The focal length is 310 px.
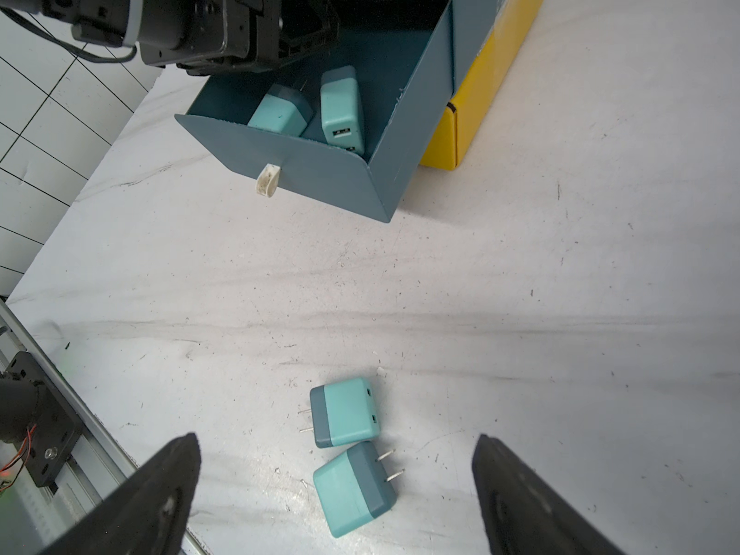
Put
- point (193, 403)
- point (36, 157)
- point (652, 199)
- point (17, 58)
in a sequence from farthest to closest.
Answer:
1. point (36, 157)
2. point (17, 58)
3. point (193, 403)
4. point (652, 199)

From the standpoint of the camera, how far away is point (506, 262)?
0.266 meters

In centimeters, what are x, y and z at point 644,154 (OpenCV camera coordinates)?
(21.3, -9.0, 26.8)

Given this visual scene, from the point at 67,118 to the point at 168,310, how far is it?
461 millimetres

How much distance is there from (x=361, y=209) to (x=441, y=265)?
0.099 m

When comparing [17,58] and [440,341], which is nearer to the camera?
[440,341]

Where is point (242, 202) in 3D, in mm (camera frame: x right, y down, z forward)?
(-165, -90, 382)

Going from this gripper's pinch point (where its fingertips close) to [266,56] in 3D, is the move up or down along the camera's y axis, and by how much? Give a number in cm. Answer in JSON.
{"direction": "up", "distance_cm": 17.3}

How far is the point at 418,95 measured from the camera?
19.0cm

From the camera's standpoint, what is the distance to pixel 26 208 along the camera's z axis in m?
0.493

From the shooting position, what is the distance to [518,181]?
289 millimetres

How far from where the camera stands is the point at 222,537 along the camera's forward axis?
9.61 inches

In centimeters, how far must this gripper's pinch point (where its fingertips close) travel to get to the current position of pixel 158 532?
4.9

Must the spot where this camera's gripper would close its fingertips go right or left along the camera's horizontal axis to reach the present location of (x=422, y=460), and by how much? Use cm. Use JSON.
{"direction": "right", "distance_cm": 4.6}

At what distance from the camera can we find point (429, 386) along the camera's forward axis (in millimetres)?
247

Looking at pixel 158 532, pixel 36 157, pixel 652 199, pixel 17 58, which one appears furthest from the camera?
pixel 36 157

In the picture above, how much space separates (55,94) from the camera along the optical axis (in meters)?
0.482

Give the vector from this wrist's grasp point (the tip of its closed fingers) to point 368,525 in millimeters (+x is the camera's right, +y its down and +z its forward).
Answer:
(8, 114, 128)

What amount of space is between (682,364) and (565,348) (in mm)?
60

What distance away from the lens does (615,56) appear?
30.9cm

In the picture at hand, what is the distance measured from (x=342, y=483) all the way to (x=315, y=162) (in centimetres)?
20.0

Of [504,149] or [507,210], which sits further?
[504,149]

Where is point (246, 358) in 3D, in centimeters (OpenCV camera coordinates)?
(-12.5, 7.6, 29.9)

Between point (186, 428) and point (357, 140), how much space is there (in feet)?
0.968

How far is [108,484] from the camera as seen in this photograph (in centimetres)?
28.8

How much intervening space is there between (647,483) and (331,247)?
0.272 metres
